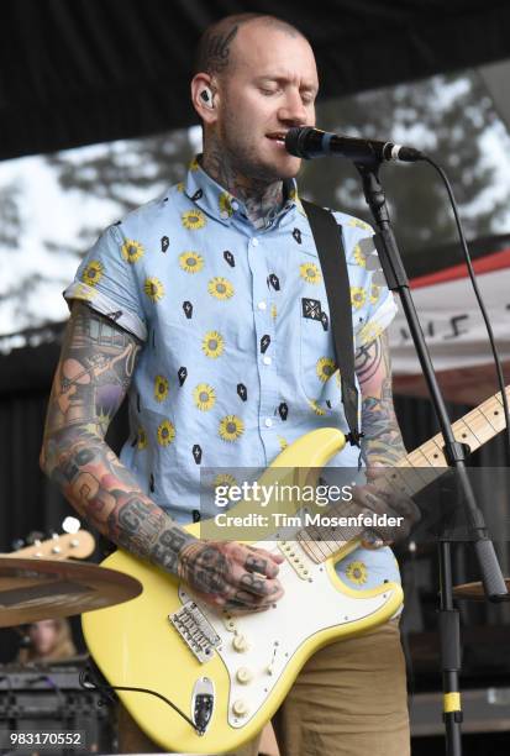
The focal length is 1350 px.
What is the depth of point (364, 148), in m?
2.38
